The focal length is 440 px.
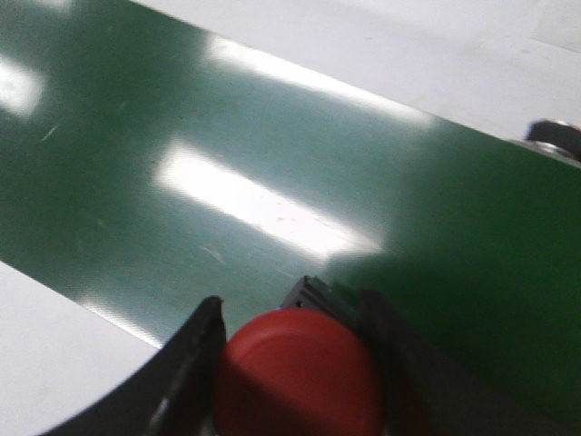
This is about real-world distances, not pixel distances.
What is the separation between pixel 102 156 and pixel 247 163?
0.245ft

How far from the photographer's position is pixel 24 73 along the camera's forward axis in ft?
0.764

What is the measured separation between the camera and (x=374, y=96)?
8.00 inches

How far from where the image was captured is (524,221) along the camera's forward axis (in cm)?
18.5

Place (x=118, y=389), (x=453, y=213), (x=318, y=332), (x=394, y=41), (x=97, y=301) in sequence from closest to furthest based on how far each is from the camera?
(x=118, y=389) < (x=318, y=332) < (x=453, y=213) < (x=97, y=301) < (x=394, y=41)

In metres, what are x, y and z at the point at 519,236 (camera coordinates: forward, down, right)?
(0.185, 0.012, 0.093)

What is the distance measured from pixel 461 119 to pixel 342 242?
12.0 cm

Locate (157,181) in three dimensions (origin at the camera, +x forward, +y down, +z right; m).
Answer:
(0.215, -0.013, -0.066)

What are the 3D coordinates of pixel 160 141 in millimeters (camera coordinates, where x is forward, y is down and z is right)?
(217, -33, -65)

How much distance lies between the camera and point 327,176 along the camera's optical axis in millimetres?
202

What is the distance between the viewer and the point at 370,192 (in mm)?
198

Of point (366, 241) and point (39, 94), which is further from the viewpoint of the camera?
point (39, 94)

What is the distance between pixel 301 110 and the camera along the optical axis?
0.680 ft

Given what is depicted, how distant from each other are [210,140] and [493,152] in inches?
5.01

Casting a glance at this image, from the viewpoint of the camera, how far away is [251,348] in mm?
95

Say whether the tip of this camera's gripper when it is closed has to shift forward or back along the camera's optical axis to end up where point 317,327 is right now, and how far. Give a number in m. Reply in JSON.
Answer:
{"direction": "back", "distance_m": 0.019}

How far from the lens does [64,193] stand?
223 mm

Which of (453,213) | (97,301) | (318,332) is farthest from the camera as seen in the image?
(97,301)

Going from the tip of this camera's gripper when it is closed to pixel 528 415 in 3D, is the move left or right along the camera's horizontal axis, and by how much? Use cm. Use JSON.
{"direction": "right", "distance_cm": 3.3}

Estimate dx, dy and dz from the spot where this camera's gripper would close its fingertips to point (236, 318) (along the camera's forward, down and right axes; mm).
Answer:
(85, 18, -27)

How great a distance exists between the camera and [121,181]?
0.219 m

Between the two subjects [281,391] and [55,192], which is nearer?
[281,391]

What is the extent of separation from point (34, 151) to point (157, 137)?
0.214ft

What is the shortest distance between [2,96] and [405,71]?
22.4 cm

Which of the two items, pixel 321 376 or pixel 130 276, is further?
pixel 130 276

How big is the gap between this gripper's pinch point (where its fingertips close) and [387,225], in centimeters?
9.1

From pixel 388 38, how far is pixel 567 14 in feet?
0.336
